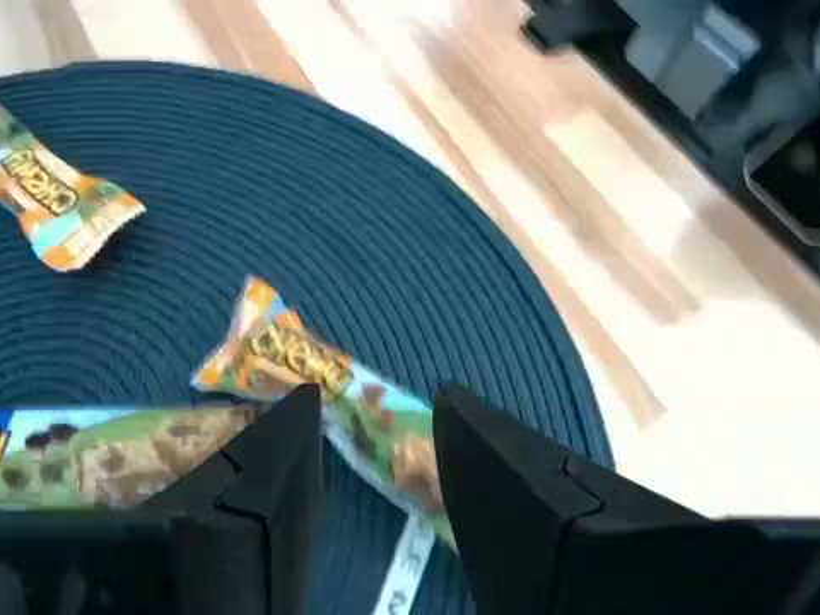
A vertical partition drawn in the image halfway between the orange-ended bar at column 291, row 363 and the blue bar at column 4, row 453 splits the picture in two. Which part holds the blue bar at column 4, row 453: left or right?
left

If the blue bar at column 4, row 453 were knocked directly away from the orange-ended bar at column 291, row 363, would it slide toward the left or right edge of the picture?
left

